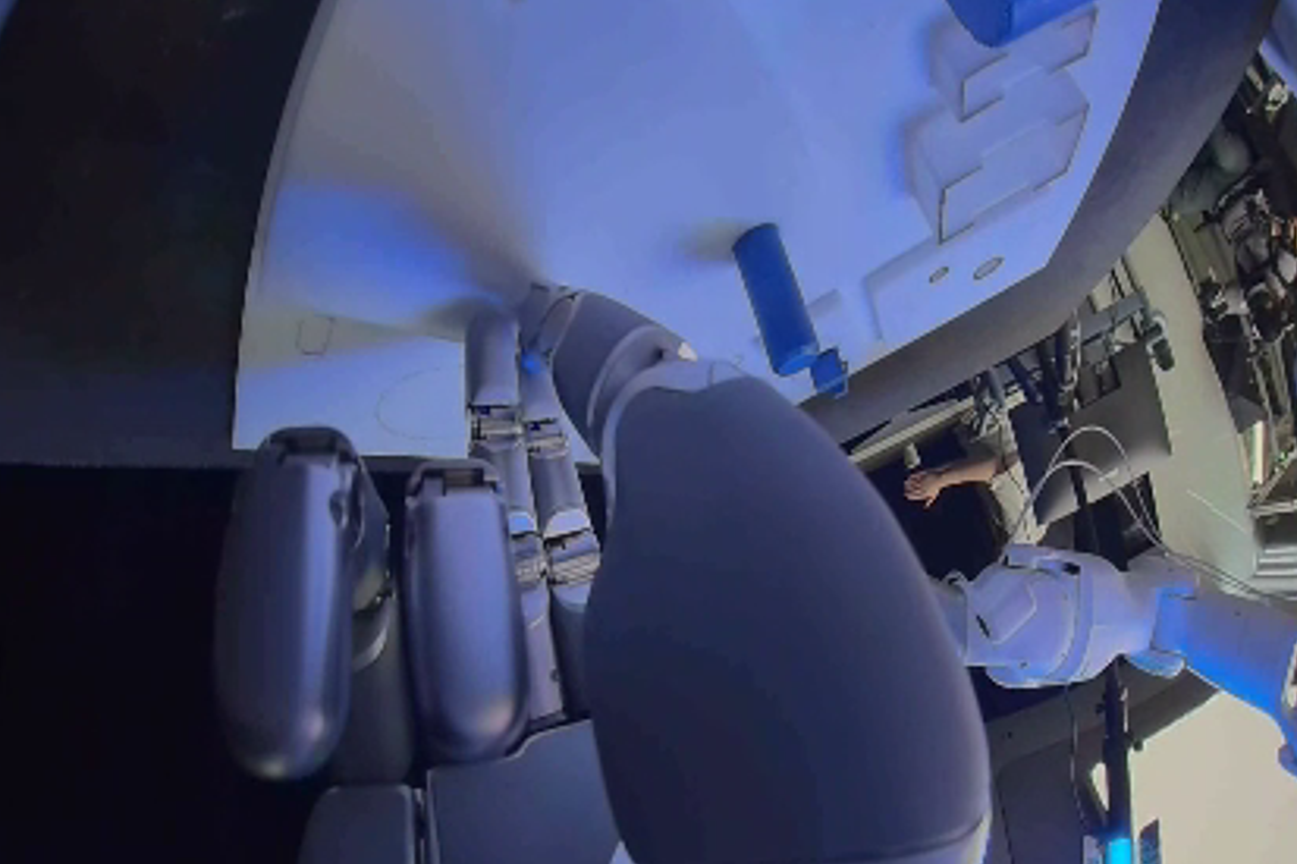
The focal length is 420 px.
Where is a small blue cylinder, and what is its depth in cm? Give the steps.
Location: (780, 312)
Edges: (753, 231), (799, 368)
Size in pixels = sqrt((799 - 753)^2 + (368 - 231)^2) = 145 px
Physical size: about 4.1 cm
Depth = focal length * physical size / size in pixels = 420 * 4.1 / 145 = 11.9 cm
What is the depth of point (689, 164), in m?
0.115
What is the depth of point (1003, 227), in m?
0.171
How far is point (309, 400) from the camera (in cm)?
14.5
